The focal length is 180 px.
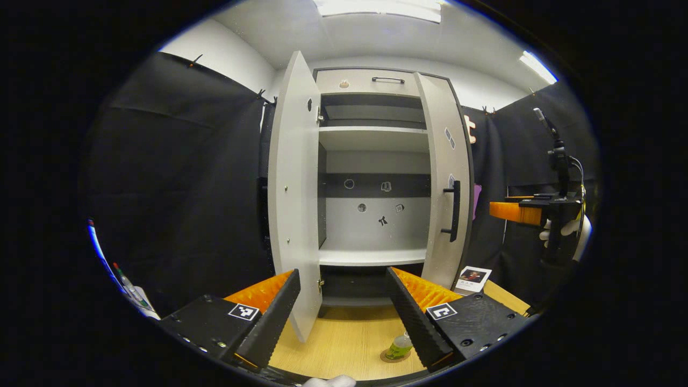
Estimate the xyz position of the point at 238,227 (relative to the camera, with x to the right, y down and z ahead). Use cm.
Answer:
(-62.8, 19.7, 84.6)

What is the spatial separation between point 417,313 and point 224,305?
4.42 inches

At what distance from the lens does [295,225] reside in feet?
0.992

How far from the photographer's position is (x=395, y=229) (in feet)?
2.396

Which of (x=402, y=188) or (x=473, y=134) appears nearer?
(x=402, y=188)

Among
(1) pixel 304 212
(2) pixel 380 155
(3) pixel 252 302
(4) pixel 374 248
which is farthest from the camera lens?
(2) pixel 380 155

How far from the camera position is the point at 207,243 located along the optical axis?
0.617m

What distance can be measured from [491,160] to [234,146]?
1.642 metres

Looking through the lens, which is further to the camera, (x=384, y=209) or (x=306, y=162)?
(x=384, y=209)

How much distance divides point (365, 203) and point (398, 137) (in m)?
0.338

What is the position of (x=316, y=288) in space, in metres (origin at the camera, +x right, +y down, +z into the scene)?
(-0.088, 0.291, 0.421)

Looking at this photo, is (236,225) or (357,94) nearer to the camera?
(357,94)

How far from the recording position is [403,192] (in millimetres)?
716

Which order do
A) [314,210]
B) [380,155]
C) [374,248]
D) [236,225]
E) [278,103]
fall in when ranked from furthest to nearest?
[236,225]
[380,155]
[374,248]
[314,210]
[278,103]

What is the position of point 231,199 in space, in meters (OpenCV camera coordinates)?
(-0.636, 0.017, 0.801)

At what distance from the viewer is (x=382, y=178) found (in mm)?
712

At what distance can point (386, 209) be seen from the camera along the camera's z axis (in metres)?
0.723

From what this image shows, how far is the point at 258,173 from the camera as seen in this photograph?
1.036m

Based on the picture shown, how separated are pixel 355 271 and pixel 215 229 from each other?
734 mm

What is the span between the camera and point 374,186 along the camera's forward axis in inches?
28.13

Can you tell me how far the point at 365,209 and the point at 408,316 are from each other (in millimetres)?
643

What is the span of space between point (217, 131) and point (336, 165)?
25.98 inches

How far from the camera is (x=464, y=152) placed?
41.2cm
